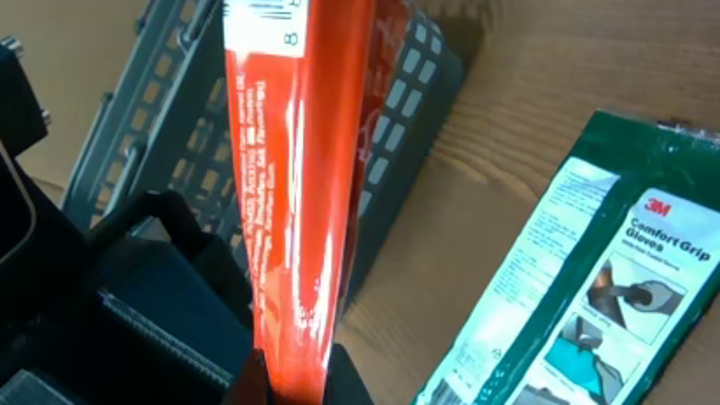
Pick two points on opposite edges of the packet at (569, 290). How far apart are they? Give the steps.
True span: about 12.7 cm
Opposite edges: (511, 251), (670, 357)
Apparent span = sqrt((670 - 511)^2 + (357 - 251)^2) = 191 px
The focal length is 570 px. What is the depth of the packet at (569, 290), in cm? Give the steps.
Depth = focal length * true span / apparent span = 570 * 12.7 / 191 = 37.9 cm
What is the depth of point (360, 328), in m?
0.579
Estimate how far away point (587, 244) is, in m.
0.387
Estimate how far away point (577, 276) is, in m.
0.385
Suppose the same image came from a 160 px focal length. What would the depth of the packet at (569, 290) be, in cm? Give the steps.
Depth = focal length * true span / apparent span = 160 * 12.7 / 191 = 10.6 cm
